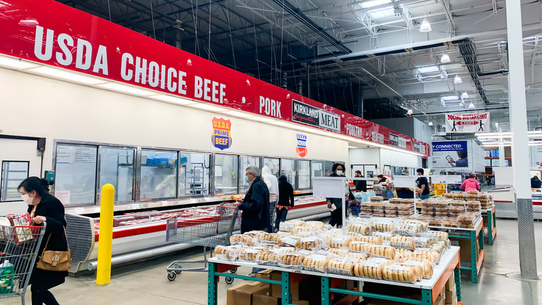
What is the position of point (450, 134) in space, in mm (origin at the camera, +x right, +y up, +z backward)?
(16779, 1655, -34250)

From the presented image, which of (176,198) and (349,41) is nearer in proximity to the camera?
(176,198)

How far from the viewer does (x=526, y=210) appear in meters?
5.53

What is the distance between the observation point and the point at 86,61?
4.61 meters

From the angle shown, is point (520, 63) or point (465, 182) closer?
point (520, 63)

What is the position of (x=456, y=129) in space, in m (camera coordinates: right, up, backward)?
(7.95, 0.97, -15.73)

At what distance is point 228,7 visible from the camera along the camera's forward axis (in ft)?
39.8

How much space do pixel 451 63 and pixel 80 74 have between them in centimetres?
1394

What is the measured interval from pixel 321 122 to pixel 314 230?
6774 millimetres

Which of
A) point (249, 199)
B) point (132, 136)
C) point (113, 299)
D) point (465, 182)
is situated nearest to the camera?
point (113, 299)

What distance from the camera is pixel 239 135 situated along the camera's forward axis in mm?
8695

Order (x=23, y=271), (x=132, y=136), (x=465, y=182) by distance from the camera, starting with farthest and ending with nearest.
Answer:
(x=465, y=182) > (x=132, y=136) > (x=23, y=271)

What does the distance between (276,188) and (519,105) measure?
14.7 ft

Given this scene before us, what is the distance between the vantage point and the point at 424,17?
1117 centimetres

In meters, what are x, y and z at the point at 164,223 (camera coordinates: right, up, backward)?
(-1.69, -1.12, -5.80)

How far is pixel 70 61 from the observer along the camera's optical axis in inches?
175

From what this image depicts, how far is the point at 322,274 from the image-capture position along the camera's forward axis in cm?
274

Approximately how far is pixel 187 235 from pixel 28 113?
106 inches

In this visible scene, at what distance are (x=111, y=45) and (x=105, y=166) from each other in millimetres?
2063

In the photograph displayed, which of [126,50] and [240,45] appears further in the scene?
[240,45]

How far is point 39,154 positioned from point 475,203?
23.0 feet

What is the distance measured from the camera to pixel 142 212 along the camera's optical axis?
659 centimetres

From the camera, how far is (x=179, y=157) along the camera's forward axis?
7.28 metres
